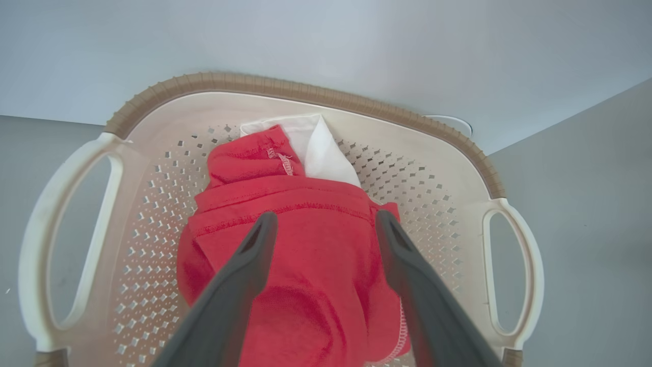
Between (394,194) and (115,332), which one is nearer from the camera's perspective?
(115,332)

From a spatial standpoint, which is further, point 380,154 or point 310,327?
point 380,154

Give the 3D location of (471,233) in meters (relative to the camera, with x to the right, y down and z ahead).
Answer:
(0.141, 0.038, 0.237)

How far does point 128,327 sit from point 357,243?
17.9cm

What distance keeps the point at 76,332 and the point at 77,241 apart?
19.5 centimetres

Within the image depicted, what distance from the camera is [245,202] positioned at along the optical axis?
0.216 metres

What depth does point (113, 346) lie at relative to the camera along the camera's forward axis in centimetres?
15.1

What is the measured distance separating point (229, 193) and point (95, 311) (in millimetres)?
118

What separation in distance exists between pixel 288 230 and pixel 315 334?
3.05 inches

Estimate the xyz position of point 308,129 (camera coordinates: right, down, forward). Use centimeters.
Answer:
(-1.7, -6.4, 24.2)

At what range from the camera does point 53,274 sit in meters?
0.252

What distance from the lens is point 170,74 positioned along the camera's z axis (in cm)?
22.5

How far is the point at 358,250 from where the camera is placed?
20.7 centimetres

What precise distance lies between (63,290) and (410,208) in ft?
1.309

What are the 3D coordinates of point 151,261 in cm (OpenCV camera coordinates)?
(-14.6, 5.6, 20.3)

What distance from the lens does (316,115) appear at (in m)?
0.227

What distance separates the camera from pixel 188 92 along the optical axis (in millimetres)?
191

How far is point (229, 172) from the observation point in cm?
23.8

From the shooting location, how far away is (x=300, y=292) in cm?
17.8

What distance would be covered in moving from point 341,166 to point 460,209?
5.05 inches
